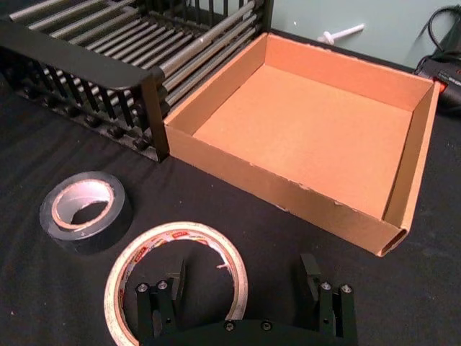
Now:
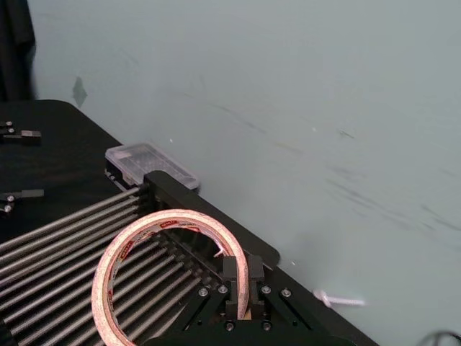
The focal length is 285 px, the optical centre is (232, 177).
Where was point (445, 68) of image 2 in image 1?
out of view
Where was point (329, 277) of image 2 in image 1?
[330, 14]
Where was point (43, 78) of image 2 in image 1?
out of view
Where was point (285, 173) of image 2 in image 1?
out of view
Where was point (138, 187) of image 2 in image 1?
out of view
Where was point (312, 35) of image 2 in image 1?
out of view
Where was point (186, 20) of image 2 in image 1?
out of view
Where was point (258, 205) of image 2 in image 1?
out of view
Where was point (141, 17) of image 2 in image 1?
out of view
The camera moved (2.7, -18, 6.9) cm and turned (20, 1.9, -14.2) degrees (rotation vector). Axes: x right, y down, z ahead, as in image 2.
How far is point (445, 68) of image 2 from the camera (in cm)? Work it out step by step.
Same point in image 1: out of view, so can't triangulate
Depth by eye ≈ 24.8 cm
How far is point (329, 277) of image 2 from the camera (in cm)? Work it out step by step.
Same point in image 1: (330, 14)
Lens distortion: small
With the camera's turn undone = (330, 14) rotated by (-20, -1.9, 14.2) degrees = (331, 151)
Shift in y = 151 - 277 = -126 px
Pixels from centre = 151 - 177 = -26 px
Depth = (focal length × move down - pixels from centre × move ahead) / shift = (285 × (-18) - (-26) × 6.9) / (-126) = (-5130 - (-179.4)) / (-126) = -4950.6 / (-126) = 39.3 cm
